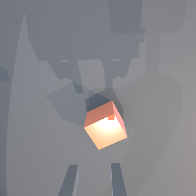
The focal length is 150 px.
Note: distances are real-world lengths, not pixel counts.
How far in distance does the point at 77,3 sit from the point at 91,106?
114 mm

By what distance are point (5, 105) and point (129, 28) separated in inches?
6.93

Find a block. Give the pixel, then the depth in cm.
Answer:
(105,125), 16.1 cm

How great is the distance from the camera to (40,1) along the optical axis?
151 millimetres

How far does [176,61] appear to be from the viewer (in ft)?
0.550

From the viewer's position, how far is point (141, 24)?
0.155 metres

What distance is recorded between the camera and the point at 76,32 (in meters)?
0.160

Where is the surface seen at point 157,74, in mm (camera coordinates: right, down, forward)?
(72, -28, 174)

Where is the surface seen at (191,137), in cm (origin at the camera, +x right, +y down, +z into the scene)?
(13.5, 5.6, 20.6)

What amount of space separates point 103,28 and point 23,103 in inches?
5.26

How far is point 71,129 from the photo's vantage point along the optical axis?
0.207m

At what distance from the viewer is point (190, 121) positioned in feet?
0.646

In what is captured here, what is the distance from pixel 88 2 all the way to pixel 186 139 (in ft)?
0.705

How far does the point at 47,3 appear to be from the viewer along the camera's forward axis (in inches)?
5.96

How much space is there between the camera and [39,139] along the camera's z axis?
0.704 ft
